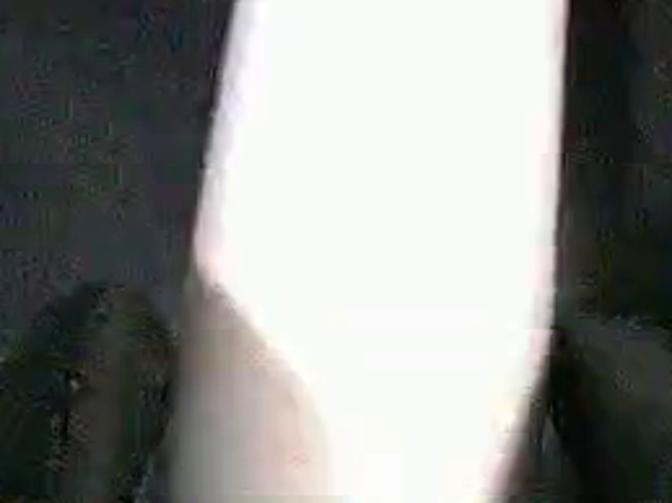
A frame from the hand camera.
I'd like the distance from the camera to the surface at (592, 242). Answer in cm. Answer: roughly 14.1 centimeters
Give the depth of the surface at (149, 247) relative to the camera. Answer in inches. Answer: roughly 5.5 inches
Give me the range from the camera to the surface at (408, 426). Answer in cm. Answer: roughly 8.9 centimeters
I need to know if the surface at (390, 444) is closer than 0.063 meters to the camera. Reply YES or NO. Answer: NO
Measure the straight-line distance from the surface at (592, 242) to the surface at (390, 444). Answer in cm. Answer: roughly 6.3 centimeters
